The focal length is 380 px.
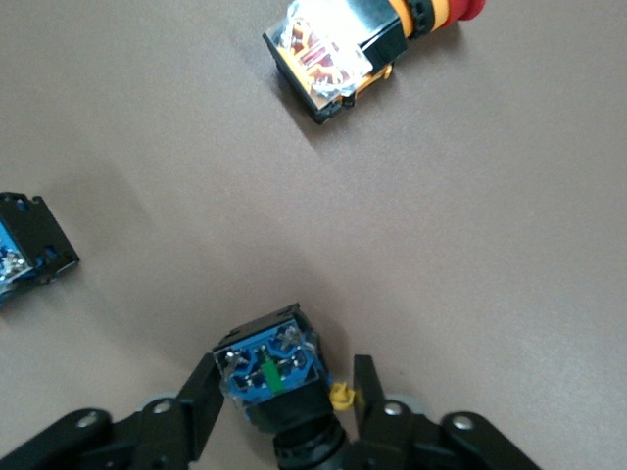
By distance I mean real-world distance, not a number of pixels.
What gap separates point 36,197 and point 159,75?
0.072 metres

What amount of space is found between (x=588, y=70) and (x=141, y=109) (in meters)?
0.192

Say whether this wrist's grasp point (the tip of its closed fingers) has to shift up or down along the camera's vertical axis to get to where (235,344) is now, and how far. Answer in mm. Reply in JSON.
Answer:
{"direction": "up", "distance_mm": 21}

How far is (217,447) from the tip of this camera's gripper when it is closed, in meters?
0.048

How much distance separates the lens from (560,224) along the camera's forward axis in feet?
0.537

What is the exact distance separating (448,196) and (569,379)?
0.098 metres

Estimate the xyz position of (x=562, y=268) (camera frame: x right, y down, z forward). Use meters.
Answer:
(0.108, 0.014, 0.165)

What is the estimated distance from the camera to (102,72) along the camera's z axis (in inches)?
6.32

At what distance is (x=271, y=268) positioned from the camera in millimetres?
164

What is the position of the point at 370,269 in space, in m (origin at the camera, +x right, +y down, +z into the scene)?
(0.024, 0.014, 0.165)

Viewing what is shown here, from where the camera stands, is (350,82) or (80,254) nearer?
(350,82)

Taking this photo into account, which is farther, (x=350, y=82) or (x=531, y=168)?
(x=531, y=168)

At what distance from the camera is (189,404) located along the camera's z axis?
11.9cm

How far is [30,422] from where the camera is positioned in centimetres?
16.6

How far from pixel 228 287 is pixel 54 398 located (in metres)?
0.092

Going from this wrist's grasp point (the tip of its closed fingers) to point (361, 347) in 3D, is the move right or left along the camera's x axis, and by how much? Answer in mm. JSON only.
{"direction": "right", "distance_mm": 30}

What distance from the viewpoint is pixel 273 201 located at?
0.163 meters

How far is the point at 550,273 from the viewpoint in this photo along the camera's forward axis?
0.165m

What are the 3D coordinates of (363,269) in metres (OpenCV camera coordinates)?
(0.021, 0.014, 0.165)

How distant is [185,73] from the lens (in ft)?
0.528

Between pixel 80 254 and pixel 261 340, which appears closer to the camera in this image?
pixel 261 340

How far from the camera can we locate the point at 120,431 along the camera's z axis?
0.110 metres

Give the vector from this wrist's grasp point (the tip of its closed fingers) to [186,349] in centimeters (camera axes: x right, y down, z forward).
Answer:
(-4.6, -1.0, 0.2)

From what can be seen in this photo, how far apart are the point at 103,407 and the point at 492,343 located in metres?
0.174

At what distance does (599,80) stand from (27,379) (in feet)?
0.920
